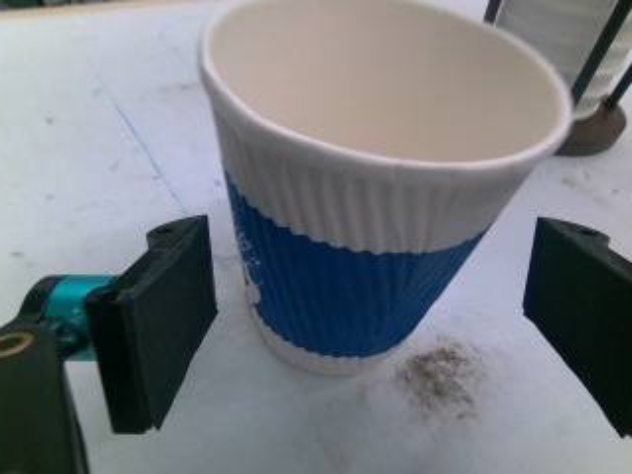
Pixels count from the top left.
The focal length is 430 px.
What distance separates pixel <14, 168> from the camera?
Around 19.2 cm.
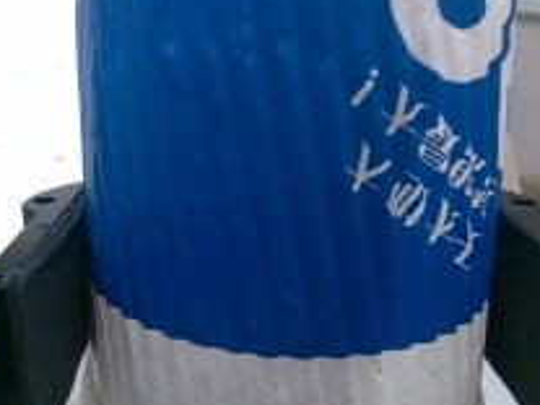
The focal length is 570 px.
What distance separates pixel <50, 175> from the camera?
Around 24.2 cm.
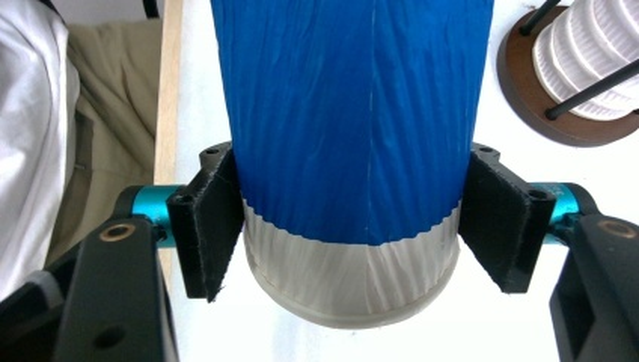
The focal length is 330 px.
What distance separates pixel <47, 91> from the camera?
Around 24.2 cm.
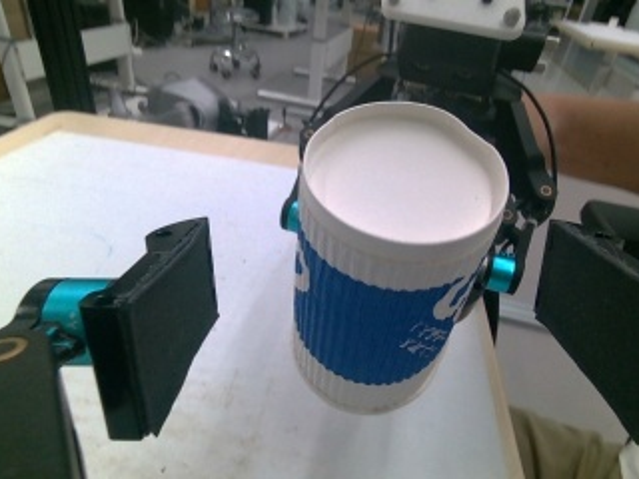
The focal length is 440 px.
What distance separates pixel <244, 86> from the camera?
Around 288.6 cm.
